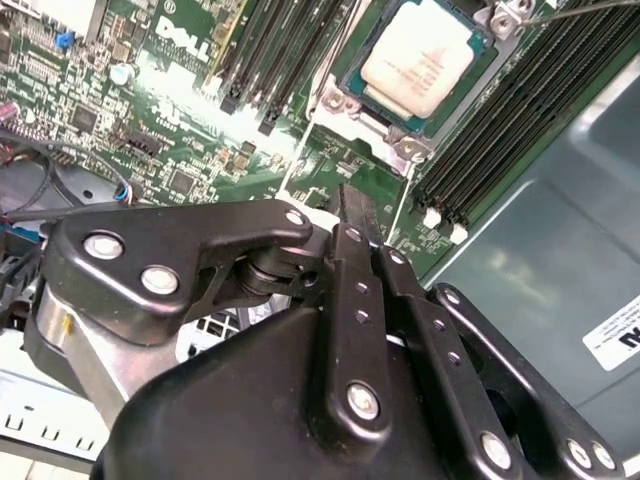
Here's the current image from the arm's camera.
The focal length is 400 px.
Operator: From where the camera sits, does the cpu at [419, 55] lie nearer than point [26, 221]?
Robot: yes
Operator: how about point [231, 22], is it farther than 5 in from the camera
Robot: yes
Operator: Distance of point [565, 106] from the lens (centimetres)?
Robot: 20.4 cm
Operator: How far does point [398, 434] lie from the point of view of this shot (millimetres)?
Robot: 68 mm
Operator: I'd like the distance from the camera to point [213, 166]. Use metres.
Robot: 0.223 m
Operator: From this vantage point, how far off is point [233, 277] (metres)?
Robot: 0.111 m
